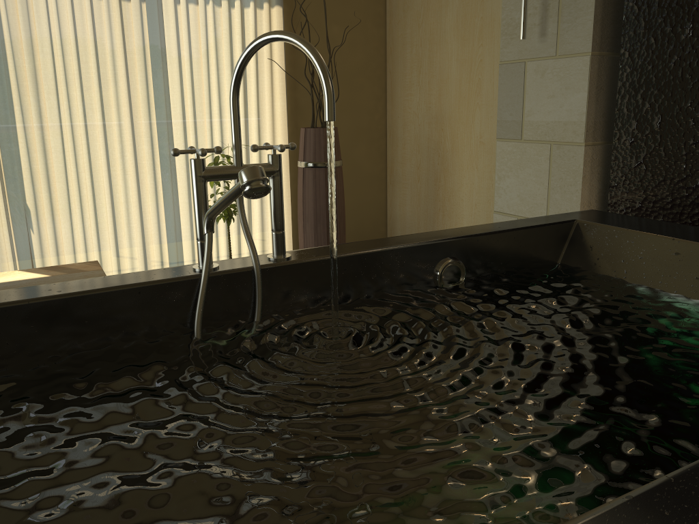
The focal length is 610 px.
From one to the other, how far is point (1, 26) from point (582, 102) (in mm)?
2551

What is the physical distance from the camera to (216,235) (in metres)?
3.47

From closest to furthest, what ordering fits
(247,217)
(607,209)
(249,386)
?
(249,386), (607,209), (247,217)

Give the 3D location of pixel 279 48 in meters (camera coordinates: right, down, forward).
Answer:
(-0.40, -1.15, 3.42)

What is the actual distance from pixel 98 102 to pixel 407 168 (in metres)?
1.78

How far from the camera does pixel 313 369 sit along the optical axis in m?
1.04

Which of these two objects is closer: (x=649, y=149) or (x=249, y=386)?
(x=249, y=386)

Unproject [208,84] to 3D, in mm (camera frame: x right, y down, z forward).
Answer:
(-764, -910, 3279)

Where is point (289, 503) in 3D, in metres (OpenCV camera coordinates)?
(-0.07, 0.28, 0.69)

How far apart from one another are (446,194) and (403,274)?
6.78ft

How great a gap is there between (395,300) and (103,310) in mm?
624

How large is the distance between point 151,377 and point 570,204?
5.70 ft

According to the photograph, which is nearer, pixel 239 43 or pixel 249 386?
pixel 249 386

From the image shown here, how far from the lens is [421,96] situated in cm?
352

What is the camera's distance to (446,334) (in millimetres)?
1181

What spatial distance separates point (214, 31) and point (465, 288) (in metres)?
2.40

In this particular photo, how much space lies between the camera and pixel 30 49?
2850 millimetres

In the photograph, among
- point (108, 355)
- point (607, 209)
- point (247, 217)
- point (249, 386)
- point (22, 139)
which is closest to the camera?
point (249, 386)

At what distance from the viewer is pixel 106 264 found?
3192 millimetres

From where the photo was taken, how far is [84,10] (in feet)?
9.56

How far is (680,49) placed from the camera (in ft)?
6.00

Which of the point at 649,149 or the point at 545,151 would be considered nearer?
the point at 649,149

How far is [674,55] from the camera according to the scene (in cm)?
185
